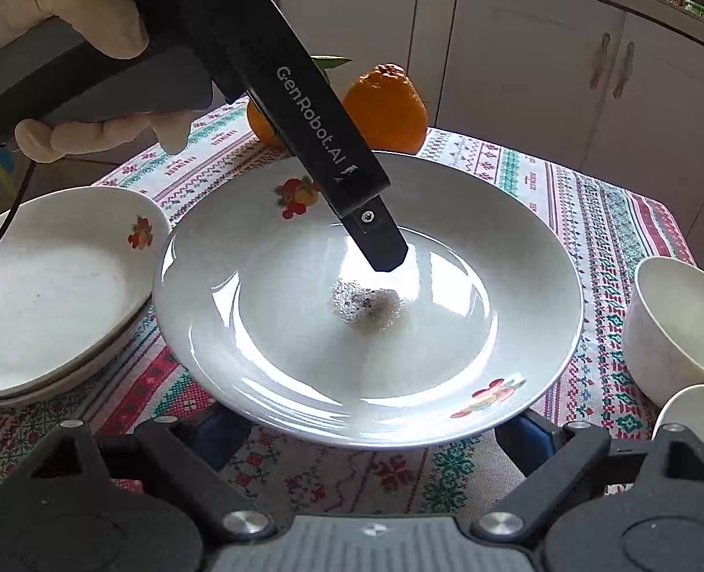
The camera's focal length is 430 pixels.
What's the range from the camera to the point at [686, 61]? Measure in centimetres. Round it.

67 centimetres.

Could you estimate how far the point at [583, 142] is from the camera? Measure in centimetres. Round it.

90 centimetres.

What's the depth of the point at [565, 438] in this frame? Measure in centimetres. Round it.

9 centimetres.

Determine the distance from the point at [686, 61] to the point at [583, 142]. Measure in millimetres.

354 millimetres.

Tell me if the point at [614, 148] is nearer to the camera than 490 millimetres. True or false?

False.

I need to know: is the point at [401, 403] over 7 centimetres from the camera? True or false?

True.

